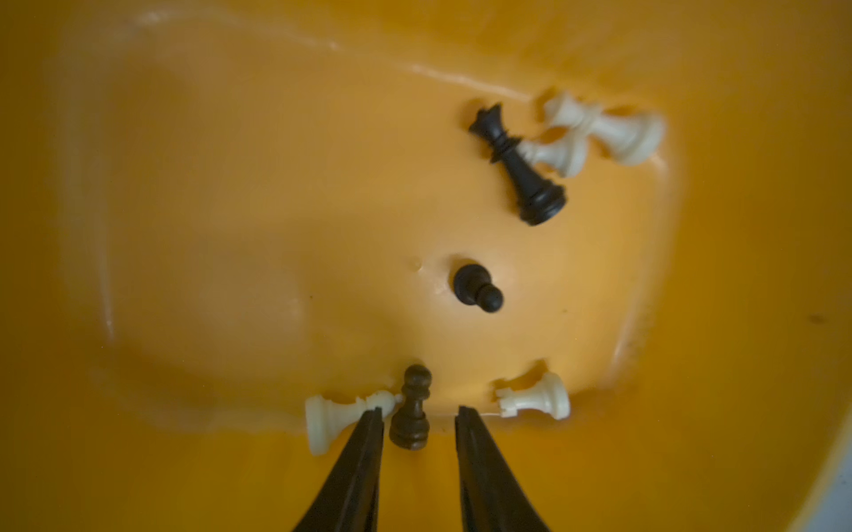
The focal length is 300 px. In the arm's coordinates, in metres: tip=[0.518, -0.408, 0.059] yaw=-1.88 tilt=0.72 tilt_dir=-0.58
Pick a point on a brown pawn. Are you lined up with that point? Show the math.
Brown pawn: at (409, 424)
Spot straight below the gripper: (405, 406)
Offset right in the picture ≈ 0.002 m
Offset up in the picture ≈ -0.007 m
Picture right, in the arm's axes = (cos(yaw), sin(yaw)) = (cos(-1.88), sin(-1.88)) = (-0.304, -0.953)
Picture up, in the arm's axes = (-sin(yaw), cos(yaw)) = (0.953, -0.304)
Move = offset right × picture right + offset up × picture up = 0.002 × (-0.304, -0.953) + (-0.007) × (0.953, -0.304) = (-0.007, 0.000) m
Target = tip + move = (0.518, -0.408) + (-0.007, 0.000) = (0.511, -0.408) m
Distance to move = √((-0.007)² + 0.000²) = 0.007 m
Lined up (within 0.02 m)? 0.007 < 0.02, so yes
